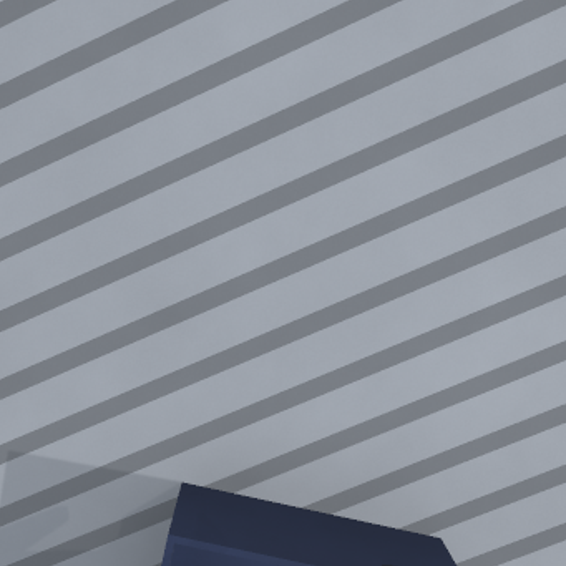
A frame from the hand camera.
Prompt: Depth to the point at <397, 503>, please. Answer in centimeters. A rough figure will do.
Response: 23 centimeters, roughly.

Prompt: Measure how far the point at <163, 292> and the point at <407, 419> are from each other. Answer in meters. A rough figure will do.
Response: That's roughly 0.10 meters.

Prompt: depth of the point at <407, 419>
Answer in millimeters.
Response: Roughly 230 millimeters from the viewpoint.

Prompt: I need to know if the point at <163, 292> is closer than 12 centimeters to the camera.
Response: nope

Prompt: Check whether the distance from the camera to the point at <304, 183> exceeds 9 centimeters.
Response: yep

